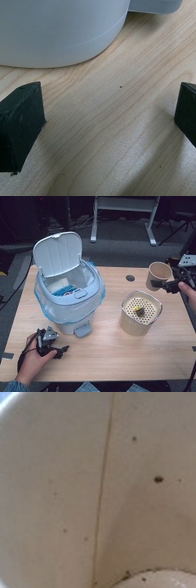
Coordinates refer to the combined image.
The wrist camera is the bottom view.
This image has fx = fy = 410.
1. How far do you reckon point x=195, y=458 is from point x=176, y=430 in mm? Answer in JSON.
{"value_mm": 11}
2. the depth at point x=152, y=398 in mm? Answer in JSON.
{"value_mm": 96}
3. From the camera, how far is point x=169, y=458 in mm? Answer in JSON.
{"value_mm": 112}
